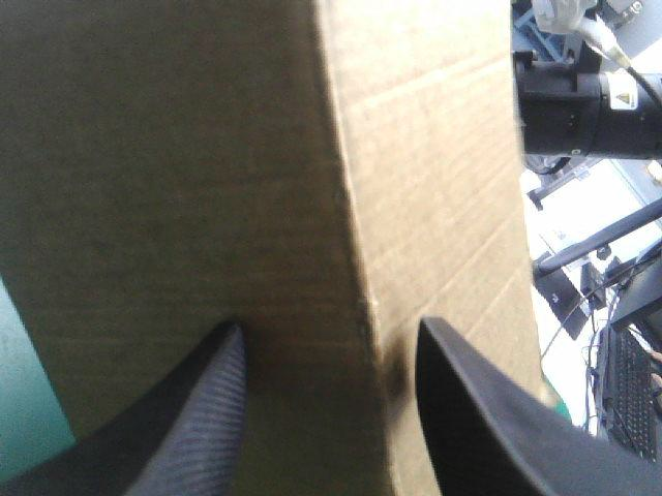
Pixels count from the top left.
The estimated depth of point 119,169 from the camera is 5 inches.
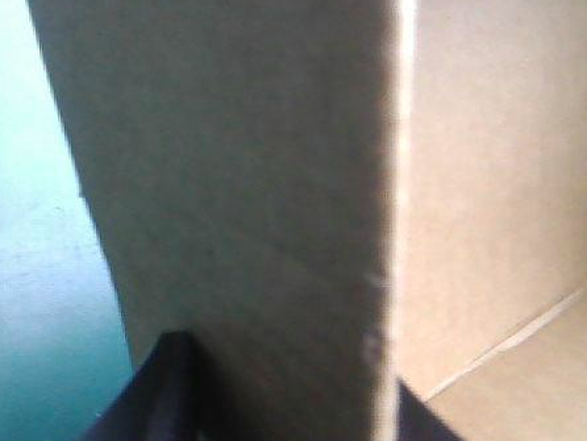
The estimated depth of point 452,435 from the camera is 3 inches.
